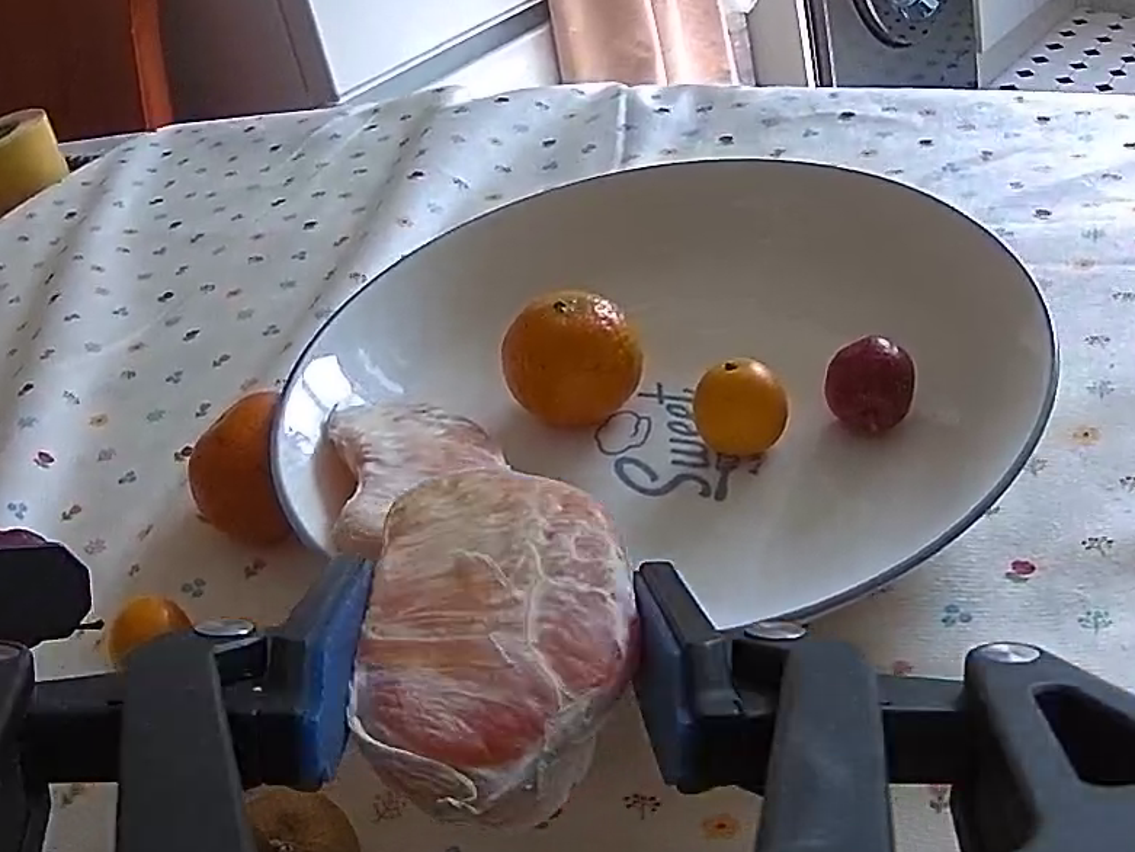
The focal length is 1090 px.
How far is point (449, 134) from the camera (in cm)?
50.8
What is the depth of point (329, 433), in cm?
28.8
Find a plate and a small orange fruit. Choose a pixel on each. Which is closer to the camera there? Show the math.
Plate: at (779, 262), depth ≈ 33.4 cm
Small orange fruit: at (568, 354), depth ≈ 29.9 cm
Depths: 29.9 < 33.4
Closer to the camera: small orange fruit
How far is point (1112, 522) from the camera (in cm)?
23.4
